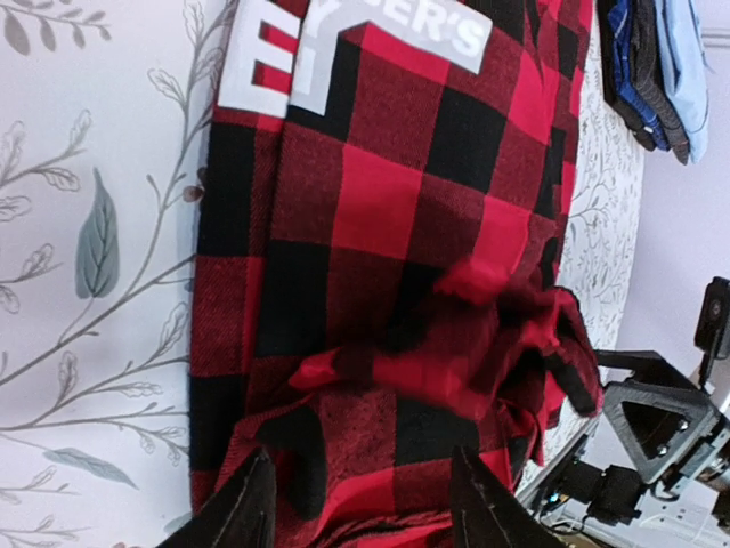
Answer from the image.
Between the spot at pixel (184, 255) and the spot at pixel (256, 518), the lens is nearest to the spot at pixel (256, 518).
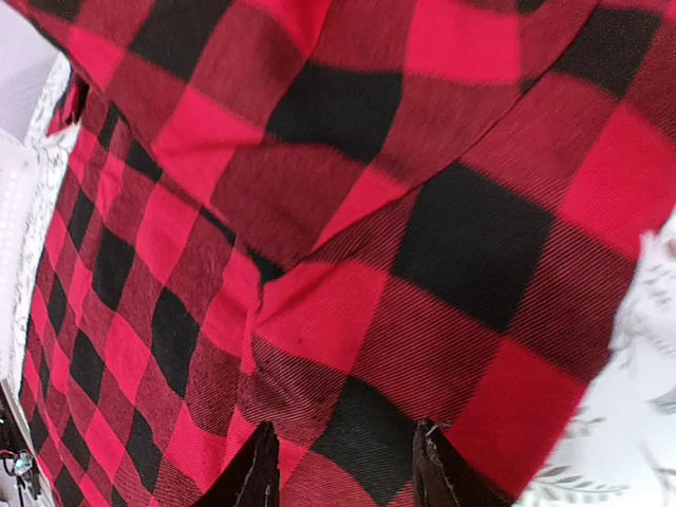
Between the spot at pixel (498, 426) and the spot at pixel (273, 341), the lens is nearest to the spot at pixel (498, 426).
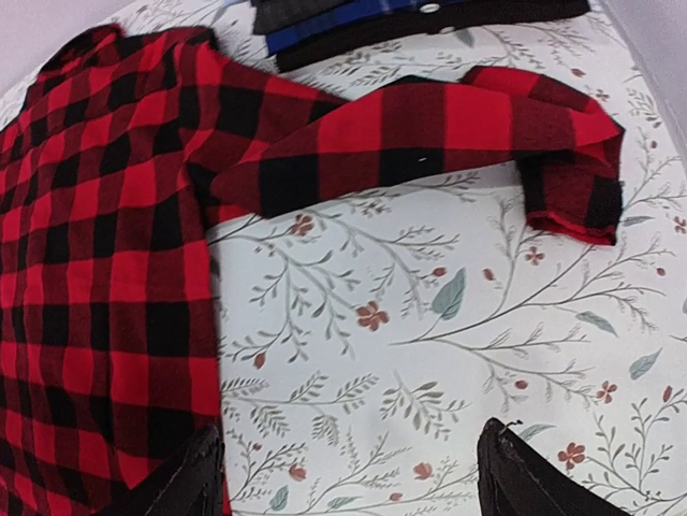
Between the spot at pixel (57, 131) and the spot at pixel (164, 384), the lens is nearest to the spot at pixel (164, 384).
